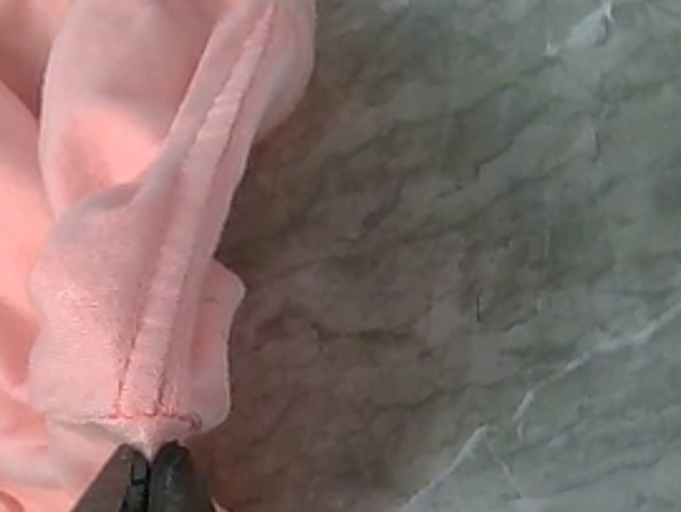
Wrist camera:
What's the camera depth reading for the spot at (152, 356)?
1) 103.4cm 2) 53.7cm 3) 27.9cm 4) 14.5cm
4
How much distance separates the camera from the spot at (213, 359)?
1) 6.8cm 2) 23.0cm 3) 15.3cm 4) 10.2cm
3
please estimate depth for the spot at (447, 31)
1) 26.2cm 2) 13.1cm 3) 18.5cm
1
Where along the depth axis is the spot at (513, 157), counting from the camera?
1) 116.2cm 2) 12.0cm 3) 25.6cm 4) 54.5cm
3
